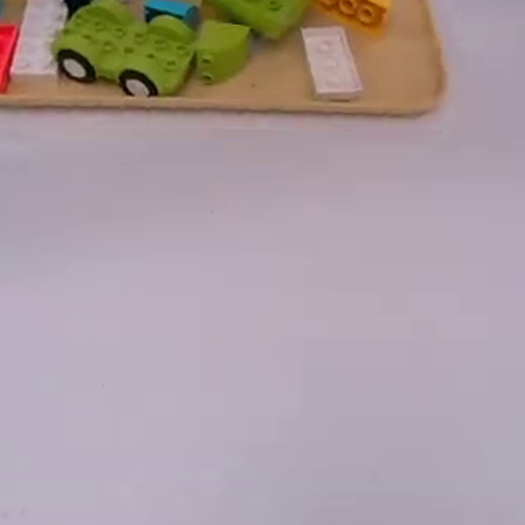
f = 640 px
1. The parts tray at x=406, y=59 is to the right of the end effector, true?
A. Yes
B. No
A
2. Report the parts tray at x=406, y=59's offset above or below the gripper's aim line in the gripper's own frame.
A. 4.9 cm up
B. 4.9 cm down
B
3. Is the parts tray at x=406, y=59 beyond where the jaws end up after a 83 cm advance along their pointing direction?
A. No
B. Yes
A
